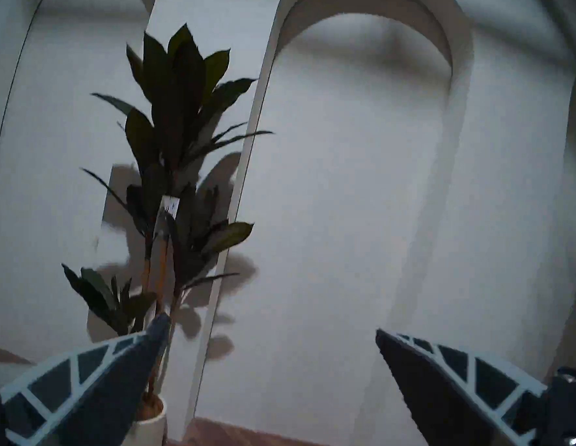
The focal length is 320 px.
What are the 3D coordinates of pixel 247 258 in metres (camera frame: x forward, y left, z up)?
(1.409, 0.181, -0.155)

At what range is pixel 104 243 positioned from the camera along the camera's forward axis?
122.3 centimetres

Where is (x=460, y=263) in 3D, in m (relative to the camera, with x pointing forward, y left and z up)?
(1.213, -0.681, -0.154)

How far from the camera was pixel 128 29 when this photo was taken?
1353 millimetres

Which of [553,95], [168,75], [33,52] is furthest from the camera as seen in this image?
[33,52]

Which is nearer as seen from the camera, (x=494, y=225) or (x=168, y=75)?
(x=168, y=75)

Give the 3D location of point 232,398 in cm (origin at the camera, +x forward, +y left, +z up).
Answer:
(144.0, 26.7, -84.6)

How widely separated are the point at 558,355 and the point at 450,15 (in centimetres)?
174.2

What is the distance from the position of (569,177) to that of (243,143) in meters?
1.569

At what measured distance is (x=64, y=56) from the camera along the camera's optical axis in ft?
4.457

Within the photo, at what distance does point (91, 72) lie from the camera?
136.3 cm

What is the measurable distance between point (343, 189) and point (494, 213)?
0.617 m

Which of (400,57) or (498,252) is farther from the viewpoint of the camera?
(400,57)

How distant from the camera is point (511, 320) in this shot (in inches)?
48.06

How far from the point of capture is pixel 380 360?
1374mm

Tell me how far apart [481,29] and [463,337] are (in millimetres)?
1257

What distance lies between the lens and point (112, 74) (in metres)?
1.364

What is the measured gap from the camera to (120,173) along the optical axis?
1224mm

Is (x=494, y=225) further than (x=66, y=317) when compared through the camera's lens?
No

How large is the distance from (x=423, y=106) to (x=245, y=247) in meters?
1.000

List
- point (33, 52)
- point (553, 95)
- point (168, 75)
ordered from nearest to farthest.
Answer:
point (168, 75), point (553, 95), point (33, 52)

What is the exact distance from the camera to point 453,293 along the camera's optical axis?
121.8 centimetres

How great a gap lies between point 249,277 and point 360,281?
0.499 metres
